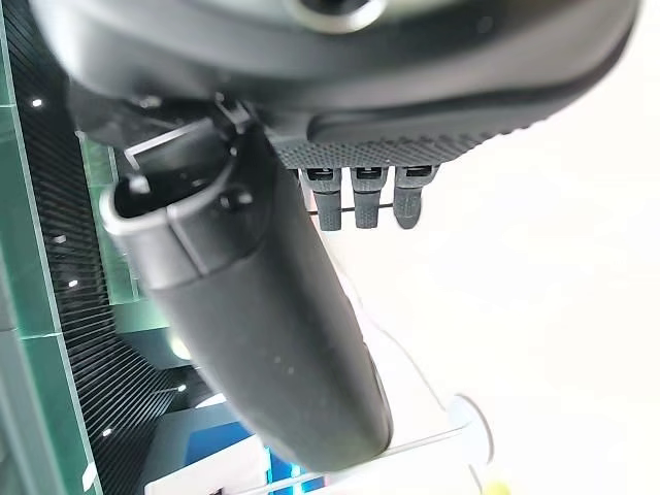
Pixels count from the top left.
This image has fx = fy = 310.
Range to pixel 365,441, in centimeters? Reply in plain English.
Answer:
8.1 centimetres.
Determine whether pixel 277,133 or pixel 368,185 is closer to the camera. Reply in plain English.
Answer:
Going with pixel 277,133.
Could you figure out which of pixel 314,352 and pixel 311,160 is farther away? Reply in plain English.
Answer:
Pixel 311,160 is the more distant one.
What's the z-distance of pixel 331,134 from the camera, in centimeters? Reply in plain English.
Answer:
Pixel 331,134 sits about 6.1 centimetres away.
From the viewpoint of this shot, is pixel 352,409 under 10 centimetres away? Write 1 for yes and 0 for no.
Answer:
1
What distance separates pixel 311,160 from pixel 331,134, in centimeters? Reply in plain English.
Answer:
My estimate is 3.3 centimetres.
